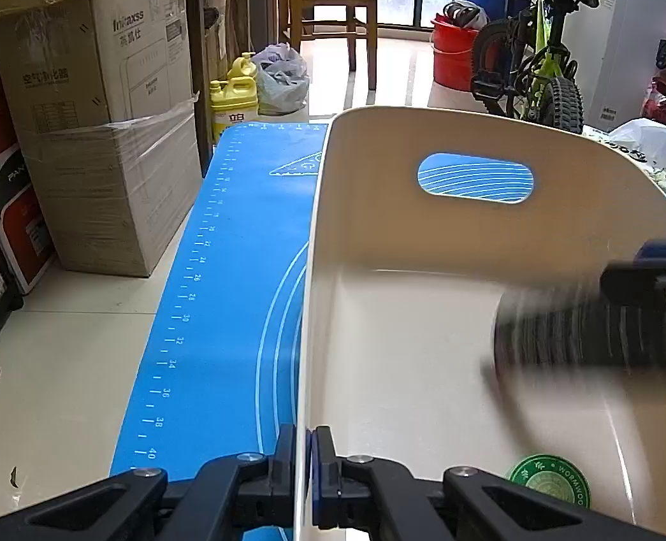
1. Check: the surface at <223, 350> nearer than 0.2 m to camera? Return JSON.
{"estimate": false}
2. Tell me how far it is between the surface at <280, 233> and the surface at <543, 220>. In m, please. Return JSON.
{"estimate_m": 0.200}
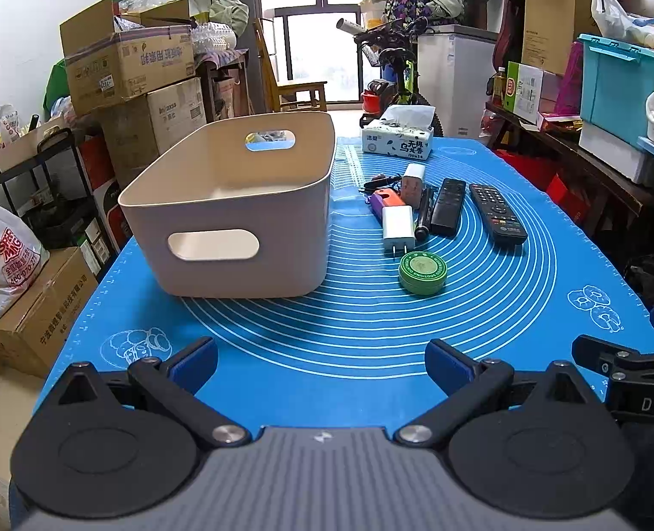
3. Check: the surface at <278, 6> nearer than 3.7 m to camera? Return JSON.
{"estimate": true}
4. Tell me how far it is between the surface at <122, 172> and the surface at <322, 192>. In m, please. Return JSON.
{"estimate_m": 1.110}
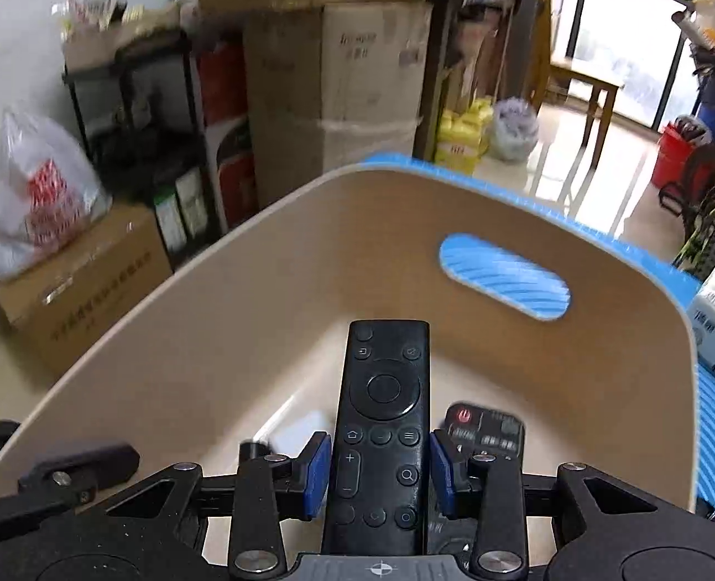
5. Check: the surface at <385, 185> nearer than 0.14 m to camera? Return JSON.
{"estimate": false}
6. Tell me how far it is between the surface at <385, 185> and the surface at <274, 295>. In m, please. Return JSON.
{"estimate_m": 0.087}
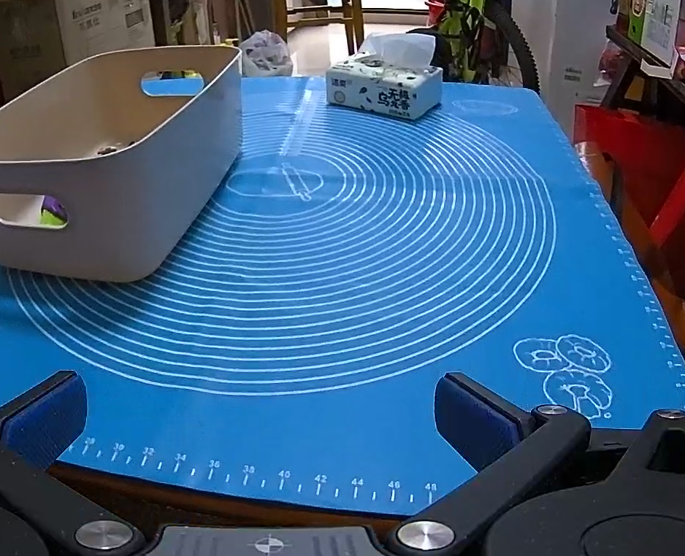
7. Check: the surface at <196, 49> nearer than 0.95 m to camera? Return JSON.
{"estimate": true}
8. Tell me how far it is between the surface at <293, 290> and the surface at <134, 276>. In m, please. Return JSON.
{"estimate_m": 0.125}
